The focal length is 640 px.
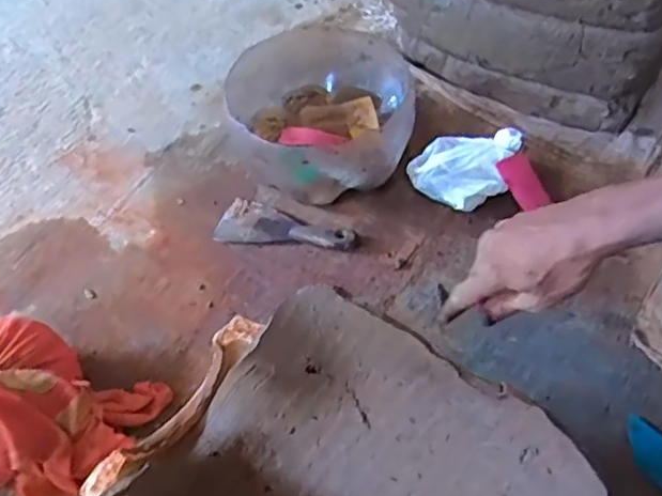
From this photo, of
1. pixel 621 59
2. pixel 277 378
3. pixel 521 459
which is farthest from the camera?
pixel 621 59

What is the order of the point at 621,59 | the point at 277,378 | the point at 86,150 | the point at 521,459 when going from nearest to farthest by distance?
1. the point at 521,459
2. the point at 277,378
3. the point at 621,59
4. the point at 86,150

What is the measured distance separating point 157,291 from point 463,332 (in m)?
0.367

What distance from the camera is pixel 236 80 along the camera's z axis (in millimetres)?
919

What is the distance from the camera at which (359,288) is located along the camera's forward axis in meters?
0.780

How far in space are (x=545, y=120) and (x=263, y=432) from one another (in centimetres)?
59.7

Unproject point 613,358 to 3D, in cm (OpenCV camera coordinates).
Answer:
(30.9, 12.1, 69.0)

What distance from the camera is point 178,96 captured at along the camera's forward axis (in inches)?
39.22

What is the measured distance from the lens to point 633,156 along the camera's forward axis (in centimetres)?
85.6

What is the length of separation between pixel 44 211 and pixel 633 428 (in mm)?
760

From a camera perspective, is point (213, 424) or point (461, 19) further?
point (461, 19)

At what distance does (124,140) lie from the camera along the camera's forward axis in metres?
0.948

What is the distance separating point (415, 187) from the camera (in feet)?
2.761

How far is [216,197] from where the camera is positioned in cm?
88.4

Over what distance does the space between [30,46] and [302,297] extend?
833 millimetres

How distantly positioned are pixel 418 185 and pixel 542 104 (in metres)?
0.224

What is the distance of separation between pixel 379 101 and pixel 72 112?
1.532ft

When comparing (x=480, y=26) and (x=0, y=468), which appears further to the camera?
(x=480, y=26)

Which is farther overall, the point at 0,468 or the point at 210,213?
the point at 210,213

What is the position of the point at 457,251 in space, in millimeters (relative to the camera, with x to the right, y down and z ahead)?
(156, 5, 787)

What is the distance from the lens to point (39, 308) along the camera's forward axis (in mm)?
790

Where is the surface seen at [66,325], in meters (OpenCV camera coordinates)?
(-0.304, 0.089, 0.763)

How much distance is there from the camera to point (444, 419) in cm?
52.1
